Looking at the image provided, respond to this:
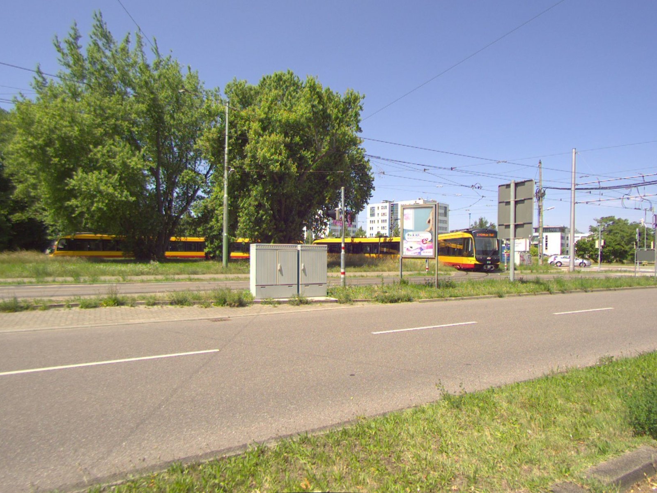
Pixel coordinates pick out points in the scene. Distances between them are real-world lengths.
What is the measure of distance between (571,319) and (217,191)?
24.5 meters

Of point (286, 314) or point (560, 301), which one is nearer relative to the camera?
point (286, 314)

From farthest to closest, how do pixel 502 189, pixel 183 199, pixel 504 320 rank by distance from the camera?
pixel 183 199, pixel 502 189, pixel 504 320

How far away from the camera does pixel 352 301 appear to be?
12163 millimetres

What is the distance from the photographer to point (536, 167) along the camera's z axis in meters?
43.2

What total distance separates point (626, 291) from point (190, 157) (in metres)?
43.8

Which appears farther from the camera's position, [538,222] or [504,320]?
[538,222]

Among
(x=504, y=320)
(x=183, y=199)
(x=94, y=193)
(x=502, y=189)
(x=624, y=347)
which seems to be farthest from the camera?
(x=183, y=199)

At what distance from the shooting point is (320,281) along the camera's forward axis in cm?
1322

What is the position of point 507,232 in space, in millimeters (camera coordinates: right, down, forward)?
(7879, -602, 17948)

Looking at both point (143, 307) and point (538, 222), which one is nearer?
point (143, 307)

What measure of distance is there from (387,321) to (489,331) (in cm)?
213

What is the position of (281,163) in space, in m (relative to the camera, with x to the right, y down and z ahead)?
(-3.08, -5.12, 26.03)

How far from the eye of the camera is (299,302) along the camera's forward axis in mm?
11913

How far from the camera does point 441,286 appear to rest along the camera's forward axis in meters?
14.5

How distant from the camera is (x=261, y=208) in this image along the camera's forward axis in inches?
1065

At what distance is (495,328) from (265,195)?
69.4 feet

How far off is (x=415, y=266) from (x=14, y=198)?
67.0 meters

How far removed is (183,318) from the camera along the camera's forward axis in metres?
9.25

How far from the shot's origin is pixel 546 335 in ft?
24.5

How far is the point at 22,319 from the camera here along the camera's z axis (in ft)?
28.0

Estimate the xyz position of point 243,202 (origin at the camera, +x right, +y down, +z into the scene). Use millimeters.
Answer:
(-5747, -2866, 27236)

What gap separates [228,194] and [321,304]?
1919 centimetres
